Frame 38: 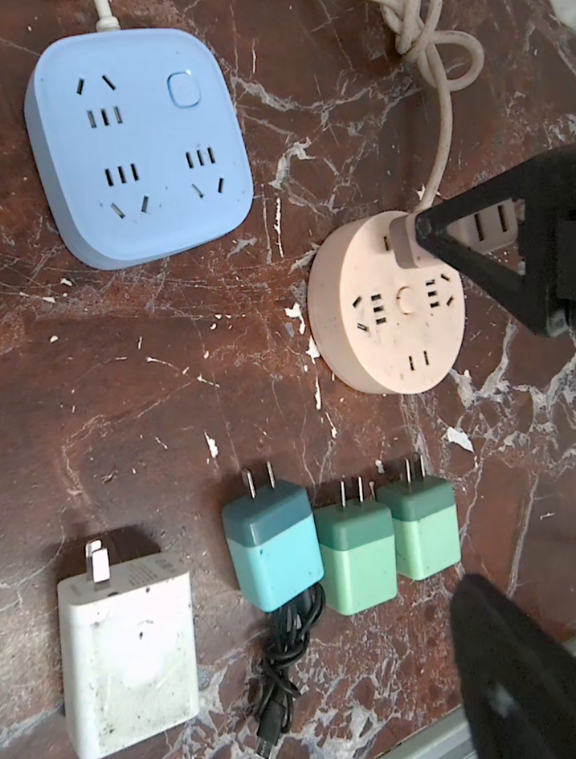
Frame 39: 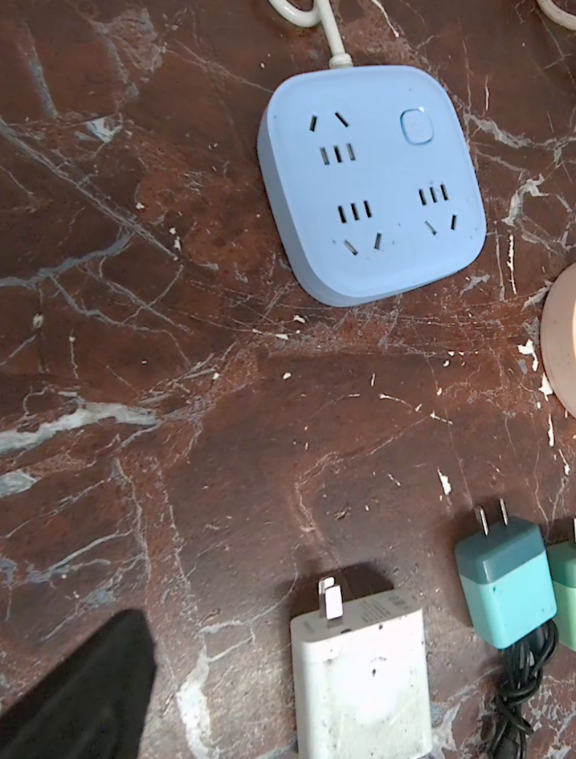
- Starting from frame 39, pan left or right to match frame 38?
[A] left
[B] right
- B
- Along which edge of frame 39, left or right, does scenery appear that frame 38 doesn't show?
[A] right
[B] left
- B
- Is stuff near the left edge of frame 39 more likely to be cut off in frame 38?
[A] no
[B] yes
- B
